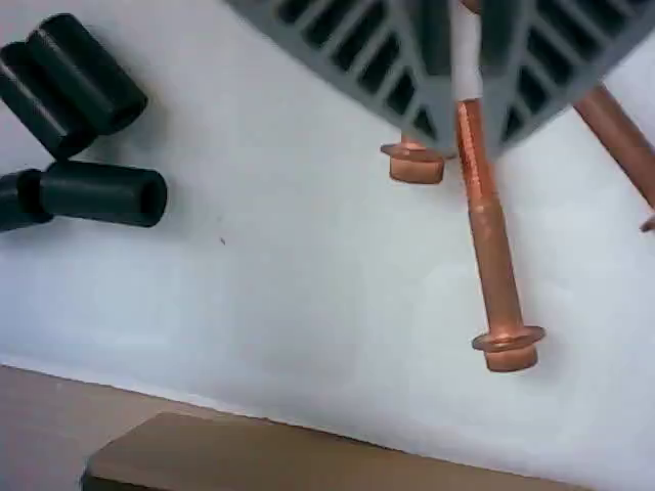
In camera coordinates, the spot at (24, 364) has a depth of 20.7 cm.
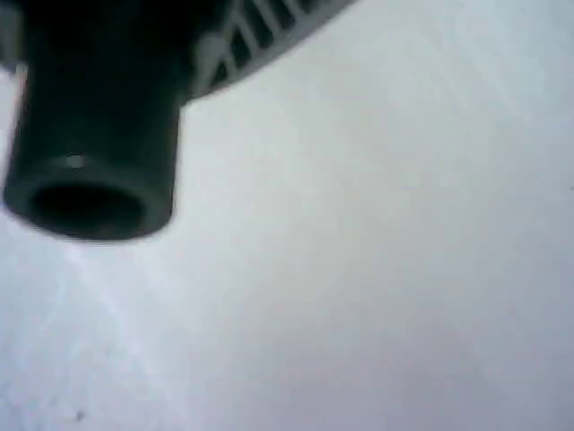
In camera coordinates, the spot at (571, 312) has a depth of 23.8 cm.
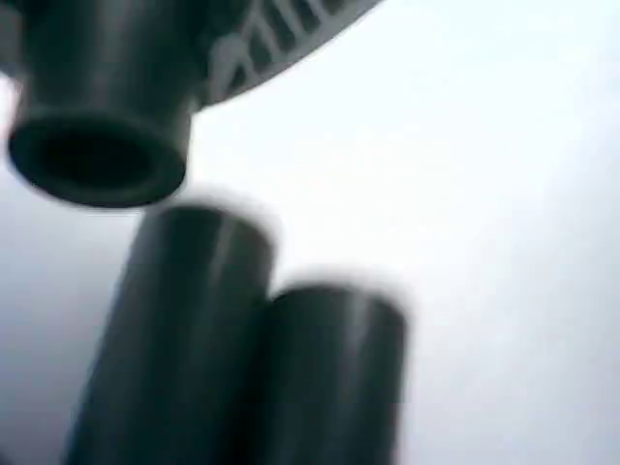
In camera coordinates, the spot at (511, 413) has a depth of 21.5 cm.
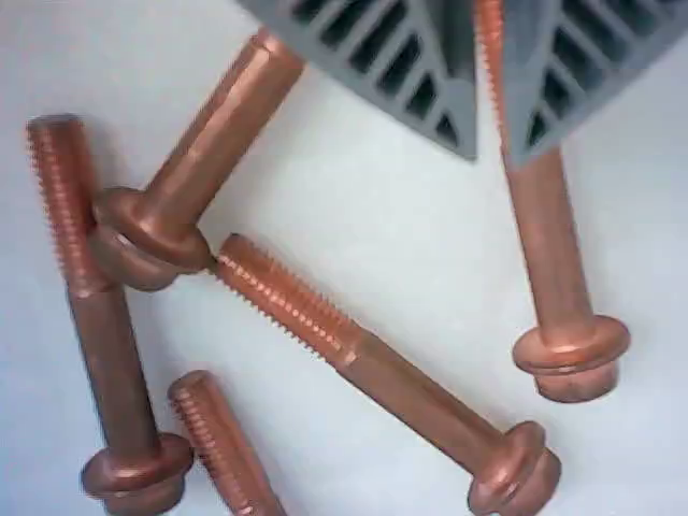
In camera coordinates, the spot at (573, 496) has a depth of 15.3 cm.
